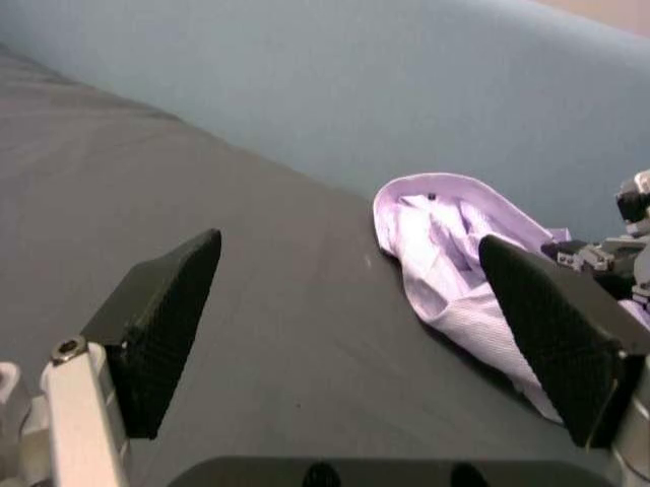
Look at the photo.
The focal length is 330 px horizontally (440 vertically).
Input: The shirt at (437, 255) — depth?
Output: 42.5 cm
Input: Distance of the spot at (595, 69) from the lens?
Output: 60.3 cm
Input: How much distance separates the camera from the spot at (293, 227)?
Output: 49.0 cm
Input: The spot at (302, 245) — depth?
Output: 46.1 cm
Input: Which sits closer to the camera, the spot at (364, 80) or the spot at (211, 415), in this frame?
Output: The spot at (211, 415)
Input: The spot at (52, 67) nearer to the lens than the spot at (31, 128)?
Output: No
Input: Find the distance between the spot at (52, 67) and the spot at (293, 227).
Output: 77.6 cm
